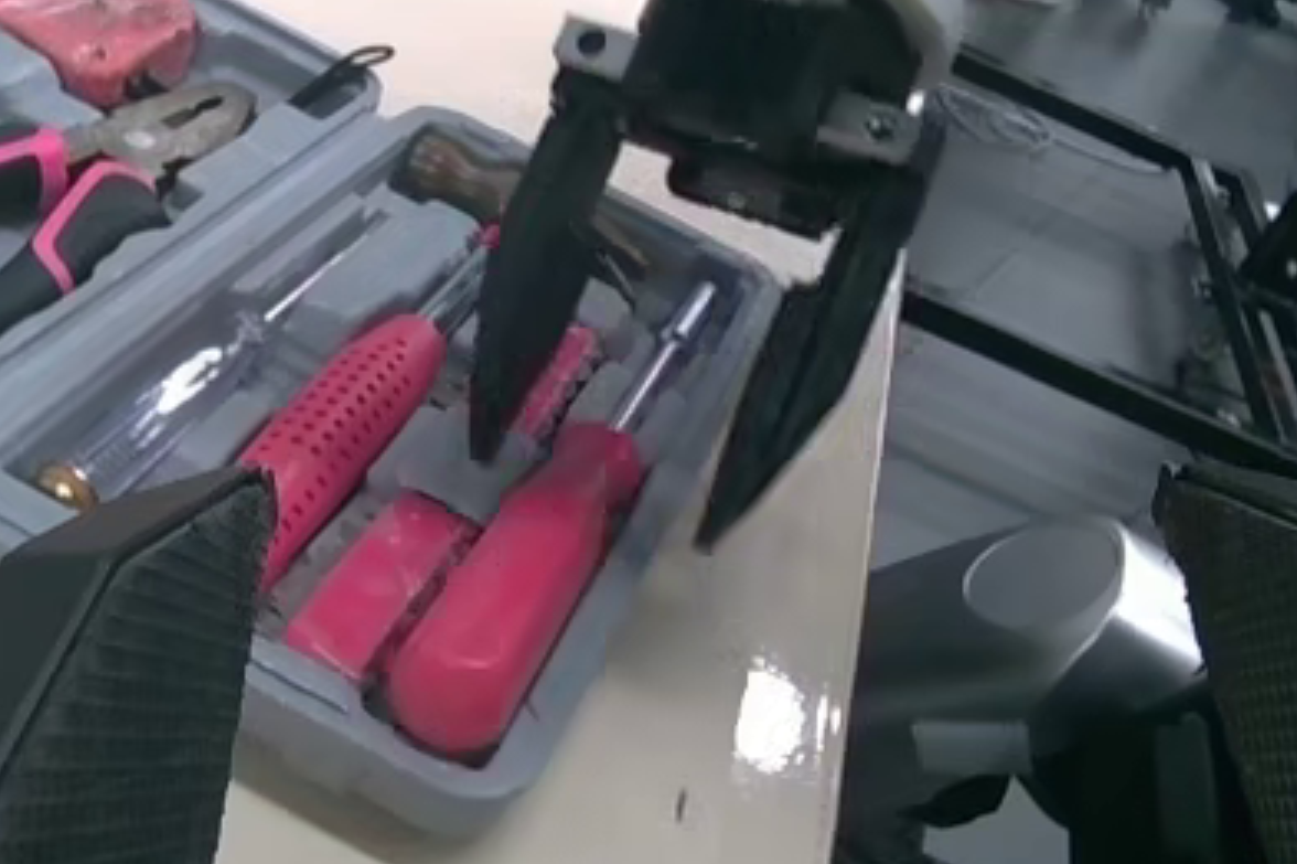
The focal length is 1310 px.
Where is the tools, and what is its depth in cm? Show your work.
Pixel: (339, 441)
Opposite edges: (329, 367), (399, 427)
Span in the image = sqrt((399 - 329)^2 + (427 - 367)^2) = 92 px
Actual span: about 2.0 cm
Depth = focal length * actual span / span in the image = 1310 * 2.0 / 92 = 28.5 cm
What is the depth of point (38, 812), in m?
0.064
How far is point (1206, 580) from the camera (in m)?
0.100
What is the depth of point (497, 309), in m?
0.258
